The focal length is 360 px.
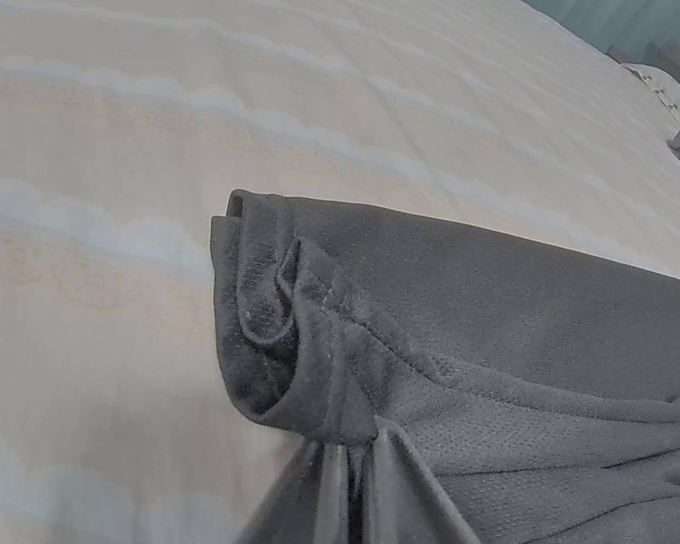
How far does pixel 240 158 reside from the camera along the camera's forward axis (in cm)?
13.8

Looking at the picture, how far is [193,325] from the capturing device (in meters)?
0.098

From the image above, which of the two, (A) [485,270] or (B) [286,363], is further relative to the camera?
(A) [485,270]

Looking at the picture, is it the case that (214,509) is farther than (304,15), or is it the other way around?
(304,15)

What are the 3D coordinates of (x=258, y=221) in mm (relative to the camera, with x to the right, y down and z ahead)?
(-27, -16, 114)

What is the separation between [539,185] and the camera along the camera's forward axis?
0.691ft

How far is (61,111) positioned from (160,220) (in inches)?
3.01

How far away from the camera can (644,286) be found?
186 millimetres

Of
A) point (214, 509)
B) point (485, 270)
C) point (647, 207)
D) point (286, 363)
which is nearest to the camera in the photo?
point (214, 509)

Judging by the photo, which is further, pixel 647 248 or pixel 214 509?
pixel 647 248

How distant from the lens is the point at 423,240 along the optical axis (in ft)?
0.463

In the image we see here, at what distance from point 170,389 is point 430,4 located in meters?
0.503

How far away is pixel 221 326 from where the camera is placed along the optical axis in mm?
98

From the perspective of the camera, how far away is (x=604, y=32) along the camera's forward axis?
3.974 feet

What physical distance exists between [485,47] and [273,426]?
434 mm

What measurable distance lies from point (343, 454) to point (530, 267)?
0.127m

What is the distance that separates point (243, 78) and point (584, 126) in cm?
36.7

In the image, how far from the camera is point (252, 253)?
0.109 metres

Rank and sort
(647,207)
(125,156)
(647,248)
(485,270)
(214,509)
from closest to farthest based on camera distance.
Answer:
1. (214,509)
2. (125,156)
3. (485,270)
4. (647,248)
5. (647,207)

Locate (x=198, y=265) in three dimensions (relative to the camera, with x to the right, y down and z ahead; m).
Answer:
(-0.044, -0.002, 0.109)

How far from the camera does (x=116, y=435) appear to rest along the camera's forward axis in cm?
7.7

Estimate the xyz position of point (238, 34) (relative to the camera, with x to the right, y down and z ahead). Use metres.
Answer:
(-0.065, -0.147, 0.191)
